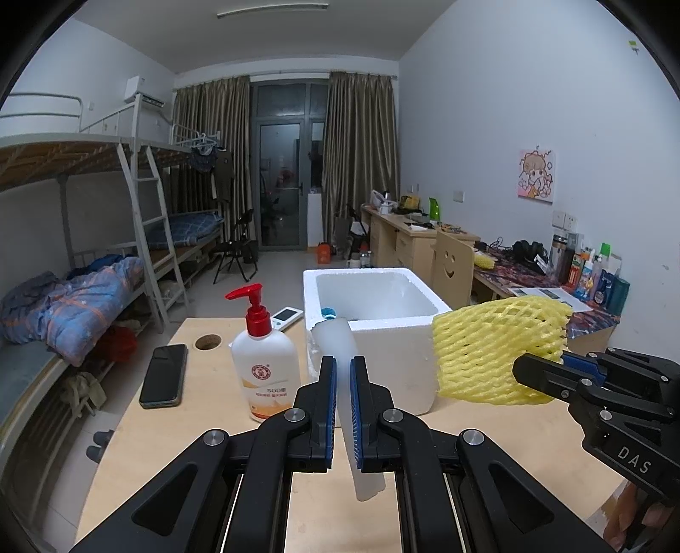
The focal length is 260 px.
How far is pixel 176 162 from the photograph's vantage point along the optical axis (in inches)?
96.06

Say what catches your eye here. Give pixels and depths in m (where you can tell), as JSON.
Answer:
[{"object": "wooden table", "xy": [488, 430]}, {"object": "white remote", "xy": [287, 317], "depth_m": 0.556}, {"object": "white foam box", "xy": [374, 297], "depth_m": 0.422}, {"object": "lotion pump bottle", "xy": [264, 362], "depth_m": 0.269}, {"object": "black phone", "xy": [165, 376], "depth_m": 0.360}, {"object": "white foam strip", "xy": [337, 340], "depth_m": 0.129}]

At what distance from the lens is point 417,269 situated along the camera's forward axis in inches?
68.93

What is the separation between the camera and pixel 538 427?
0.927ft

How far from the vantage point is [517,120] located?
3.507 feet

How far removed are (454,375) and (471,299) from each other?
110.3 centimetres

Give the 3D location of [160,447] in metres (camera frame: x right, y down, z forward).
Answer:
(-0.246, 0.204, 0.246)

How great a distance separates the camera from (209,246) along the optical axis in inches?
119.25

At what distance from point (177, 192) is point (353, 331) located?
4017mm

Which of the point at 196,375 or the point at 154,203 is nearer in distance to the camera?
the point at 196,375

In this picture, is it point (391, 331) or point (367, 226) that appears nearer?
point (391, 331)

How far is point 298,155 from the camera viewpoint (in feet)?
10.906

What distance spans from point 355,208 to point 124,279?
2992 millimetres

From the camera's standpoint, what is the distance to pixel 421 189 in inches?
105.82

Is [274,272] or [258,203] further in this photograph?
[258,203]

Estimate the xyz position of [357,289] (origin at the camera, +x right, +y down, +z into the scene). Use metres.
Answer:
(0.025, -0.010, 0.413)

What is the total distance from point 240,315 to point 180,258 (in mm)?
882

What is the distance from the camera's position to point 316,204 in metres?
3.560
